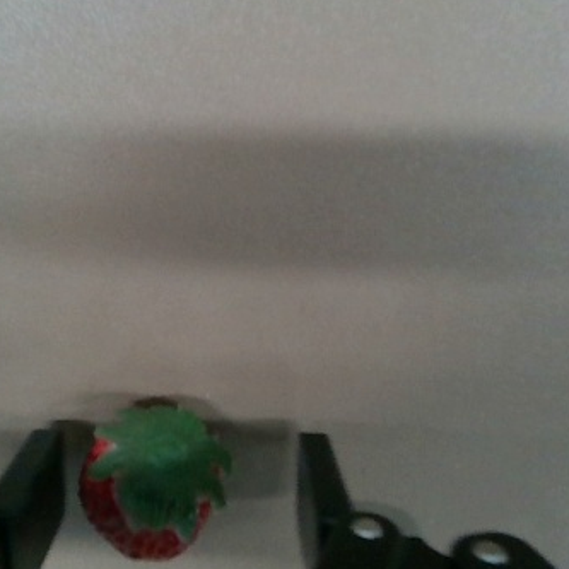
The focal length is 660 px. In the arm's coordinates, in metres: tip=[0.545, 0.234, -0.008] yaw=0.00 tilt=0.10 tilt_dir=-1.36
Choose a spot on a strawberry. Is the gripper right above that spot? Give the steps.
Strawberry: pixel (152, 470)
Going straight down, the gripper lands at: (184, 465)
Gap right in the image ~ -0.005 m
Gap up in the image ~ 0.015 m
Image right, in the arm's axes = (cos(yaw), sin(yaw)) = (cos(0.00), sin(0.00)) = (1.000, 0.000)
Image up, in the arm's axes = (-sin(yaw), cos(yaw)) = (0.000, 1.000)
Move = gap right * image right + gap up * image up = -0.005 * (1.000, 0.000) + 0.015 * (0.000, 1.000) = (-0.005, 0.015) m
Target = tip + move = (0.545, 0.234) + (-0.005, 0.015) = (0.540, 0.249) m
Distance to move = sqrt((-0.005)**2 + 0.015**2) = 0.016 m
Lined up (within 0.02 m)? 0.016 < 0.02, so yes
